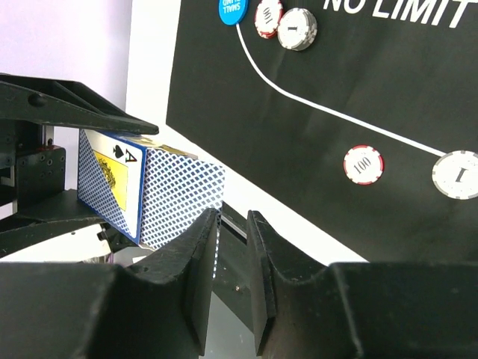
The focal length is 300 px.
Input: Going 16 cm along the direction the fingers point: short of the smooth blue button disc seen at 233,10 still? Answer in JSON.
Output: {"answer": true}
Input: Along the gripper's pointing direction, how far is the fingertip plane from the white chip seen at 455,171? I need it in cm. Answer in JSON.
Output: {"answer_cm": 7.6}
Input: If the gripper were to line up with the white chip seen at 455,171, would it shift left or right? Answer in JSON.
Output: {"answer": "right"}
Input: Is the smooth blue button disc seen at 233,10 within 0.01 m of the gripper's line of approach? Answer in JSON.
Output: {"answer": false}
